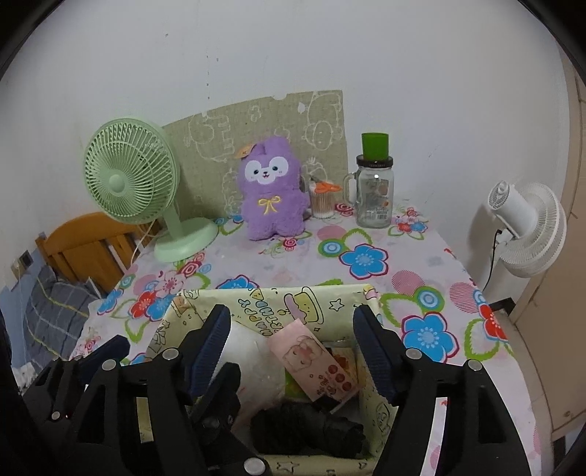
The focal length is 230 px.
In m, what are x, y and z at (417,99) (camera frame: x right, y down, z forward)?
(0.302, -0.363, 0.387)

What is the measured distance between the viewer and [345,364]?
19.2 cm

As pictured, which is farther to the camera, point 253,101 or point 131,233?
point 131,233

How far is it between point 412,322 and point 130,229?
743 mm

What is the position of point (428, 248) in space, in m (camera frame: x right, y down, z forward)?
(0.251, -0.005, 0.360)

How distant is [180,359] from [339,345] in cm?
18.8

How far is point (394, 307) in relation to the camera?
0.897 feet

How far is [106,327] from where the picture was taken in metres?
0.296

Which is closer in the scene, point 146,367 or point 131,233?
point 146,367

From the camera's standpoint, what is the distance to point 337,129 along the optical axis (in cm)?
45.4

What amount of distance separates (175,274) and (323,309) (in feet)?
1.085

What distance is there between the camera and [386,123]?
0.435 metres

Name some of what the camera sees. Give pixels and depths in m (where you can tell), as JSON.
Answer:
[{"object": "white fan", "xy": [527, 223]}, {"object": "pink packet", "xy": [314, 362], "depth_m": 0.181}]

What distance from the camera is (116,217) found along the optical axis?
34.8 cm

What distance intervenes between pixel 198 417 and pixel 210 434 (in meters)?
0.011

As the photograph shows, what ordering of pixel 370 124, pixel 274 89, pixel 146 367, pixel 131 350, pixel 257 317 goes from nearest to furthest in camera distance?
pixel 146 367, pixel 257 317, pixel 131 350, pixel 274 89, pixel 370 124

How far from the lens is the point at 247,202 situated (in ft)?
1.450

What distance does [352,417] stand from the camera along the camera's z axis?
0.532 ft
